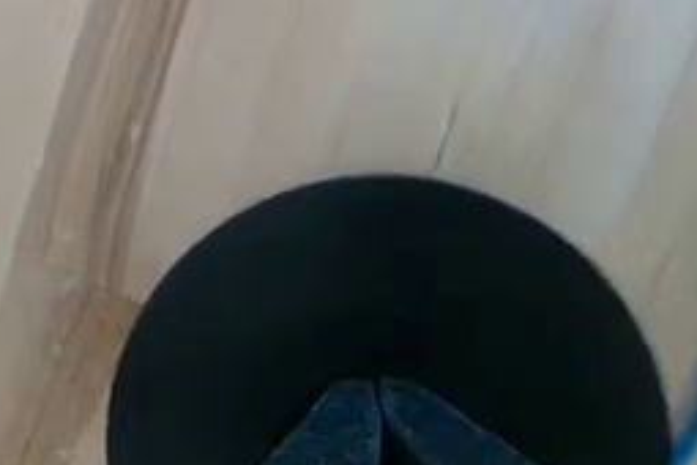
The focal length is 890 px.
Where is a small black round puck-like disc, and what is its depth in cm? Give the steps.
Location: (381, 277)
Endpoints: (117, 384), (649, 349)
Size in pixels = √((649 - 117)² + (384 - 349)²) = 533 px
Real size ≈ 7.8 cm
Distance from the camera = focal length × real size / size in pixels = 890 × 7.8 / 533 = 13.0 cm
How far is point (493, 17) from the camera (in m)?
0.13
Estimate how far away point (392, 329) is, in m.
0.13
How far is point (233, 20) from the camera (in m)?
0.13
